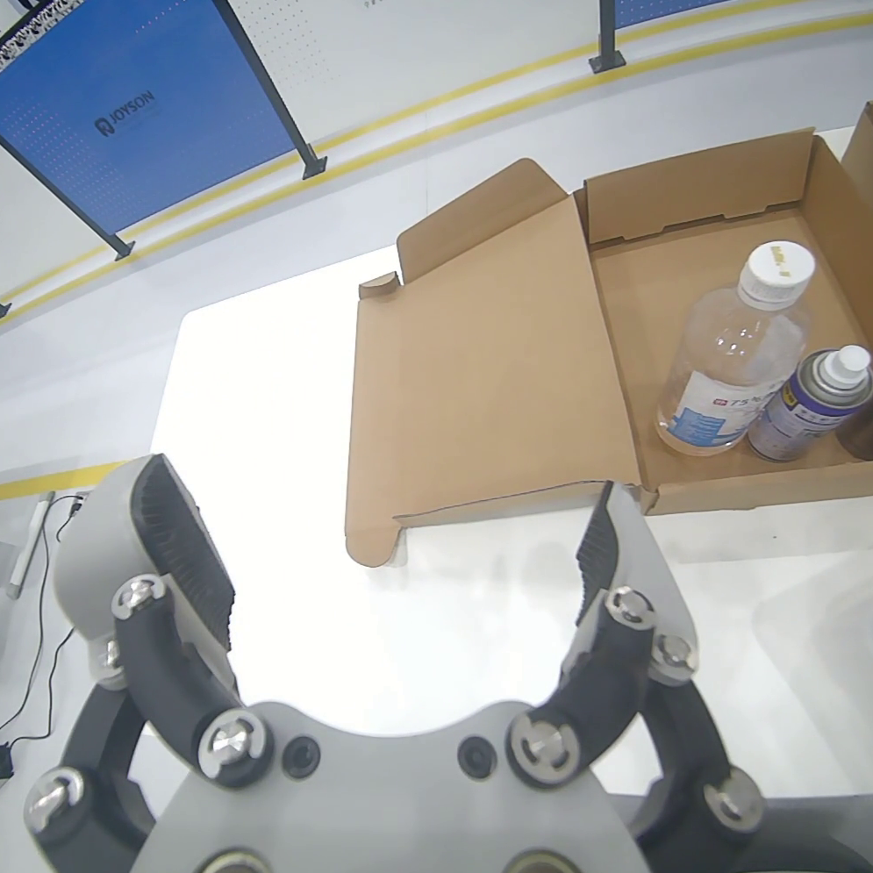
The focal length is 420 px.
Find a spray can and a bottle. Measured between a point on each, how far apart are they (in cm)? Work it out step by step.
Spray can: pixel (828, 389), depth ≈ 23.7 cm
Bottle: pixel (742, 344), depth ≈ 22.7 cm
Gap in the image plane ≈ 7.1 cm
Depth gap = 23.7 − 22.7 = 1.0 cm
Total distance = √(gap in the image plane² + depth gap²) = √(7.1² + 1.0²) = 7.2 cm
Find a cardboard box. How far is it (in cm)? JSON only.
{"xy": [512, 373], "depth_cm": 38.1}
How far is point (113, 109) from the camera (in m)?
1.993
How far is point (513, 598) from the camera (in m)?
0.354
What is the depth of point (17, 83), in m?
1.814
